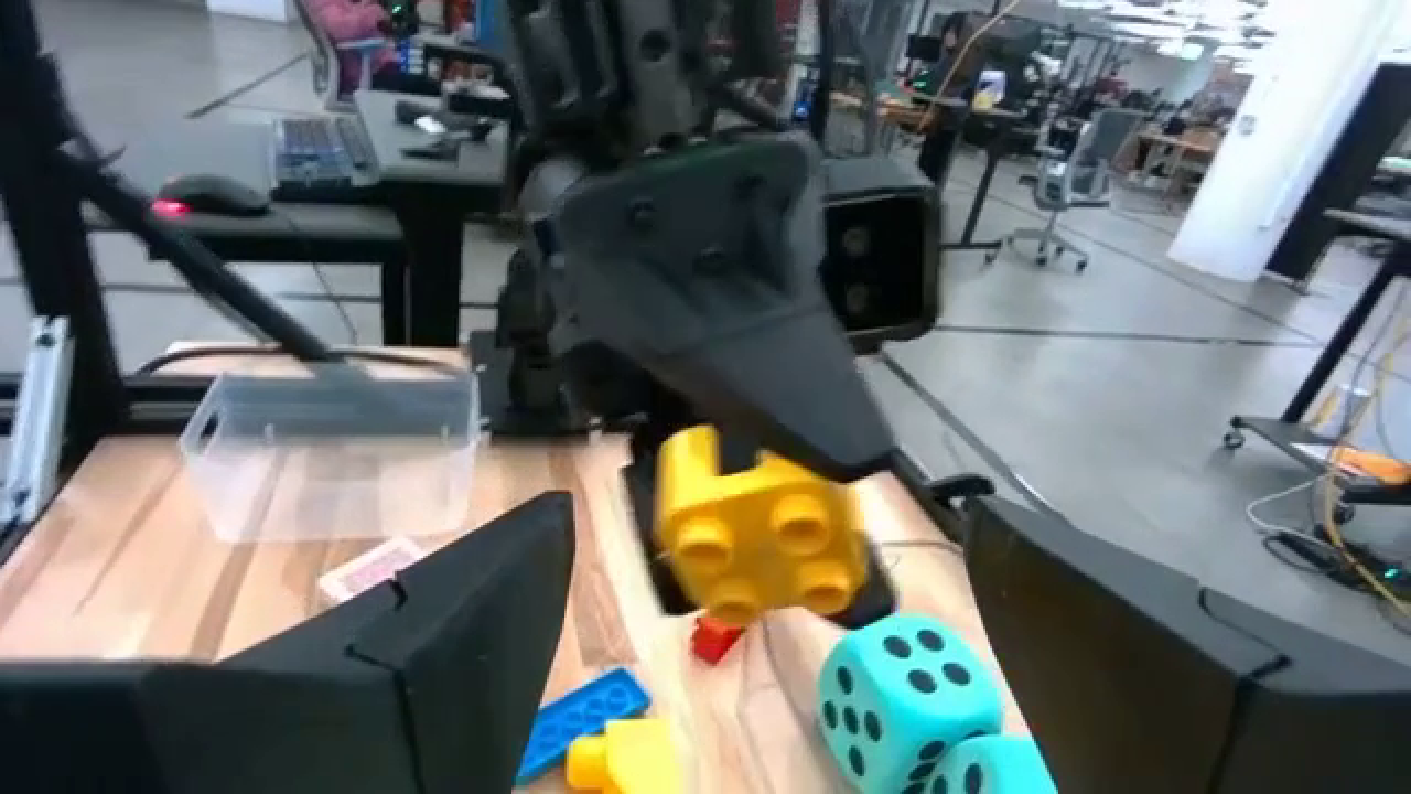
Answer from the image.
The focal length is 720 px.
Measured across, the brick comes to 3.6 cm.
